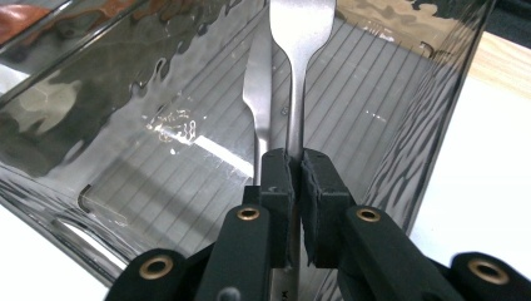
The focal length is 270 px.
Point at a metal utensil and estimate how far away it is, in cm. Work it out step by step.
Pixel: (257, 78)
Edges: (243, 99), (271, 99)
Apparent size = 271 - 243 = 28 px
Physical size ~ 2.0 cm
Depth = focal length * physical size / apparent size = 270 * 2.0 / 28 = 19.3 cm
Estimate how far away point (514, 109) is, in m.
0.206
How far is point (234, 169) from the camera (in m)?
0.175
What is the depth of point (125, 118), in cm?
16.7
